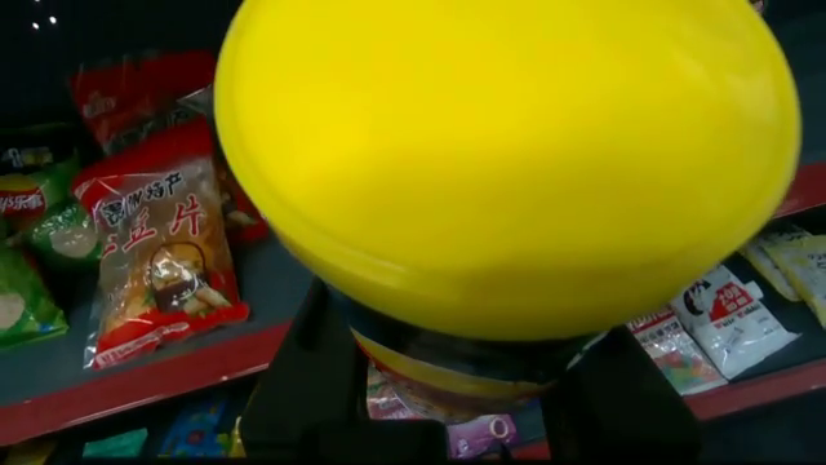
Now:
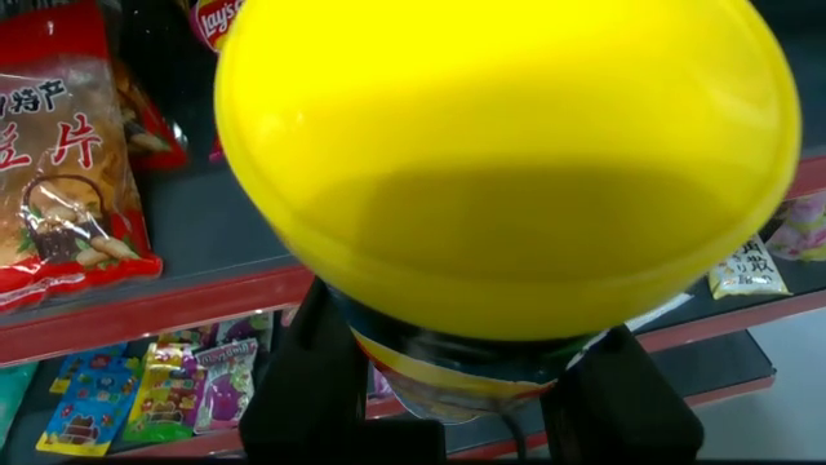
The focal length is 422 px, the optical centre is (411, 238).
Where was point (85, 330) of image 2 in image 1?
[187, 371]
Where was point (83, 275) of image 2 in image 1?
[187, 324]
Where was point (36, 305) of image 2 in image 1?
[151, 353]
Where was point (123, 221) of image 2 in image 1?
[219, 276]
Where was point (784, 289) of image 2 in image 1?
out of view
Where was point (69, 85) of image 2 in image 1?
[184, 176]
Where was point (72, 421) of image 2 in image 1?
out of view
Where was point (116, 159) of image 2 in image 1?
[216, 230]
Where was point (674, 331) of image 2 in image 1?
[784, 374]
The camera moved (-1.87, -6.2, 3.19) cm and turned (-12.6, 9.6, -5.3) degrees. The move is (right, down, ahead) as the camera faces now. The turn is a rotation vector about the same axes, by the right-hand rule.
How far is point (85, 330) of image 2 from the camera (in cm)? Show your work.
In image 1: (187, 371)
Lens distortion: small
Without the rotation = (187, 371) rotated by (12.6, -9.6, 5.3) degrees = (90, 257)
Shift in y = 257 - 330 = -73 px
Pixels from centre = 257 - 238 = 19 px
Depth = (focal length × move down - pixels from centre × move ahead) / shift = (422 × (-6.2) - 19 × 3.19) / (-73) = (-2616.4 - 60.61) / (-73) = -2677.01 / (-73) = 36.7 cm
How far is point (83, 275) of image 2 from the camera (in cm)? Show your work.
In image 1: (187, 324)
Lens distortion: small
Without the rotation = (187, 324) rotated by (12.6, -9.6, 5.3) degrees = (88, 208)
Shift in y = 208 - 275 = -67 px
Pixels from centre = 208 - 238 = -30 px
Depth = (focal length × move down - pixels from centre × move ahead) / shift = (422 × (-6.2) - (-30) × 3.19) / (-67) = (-2616.4 - (-95.7)) / (-67) = -2520.7 / (-67) = 37.6 cm
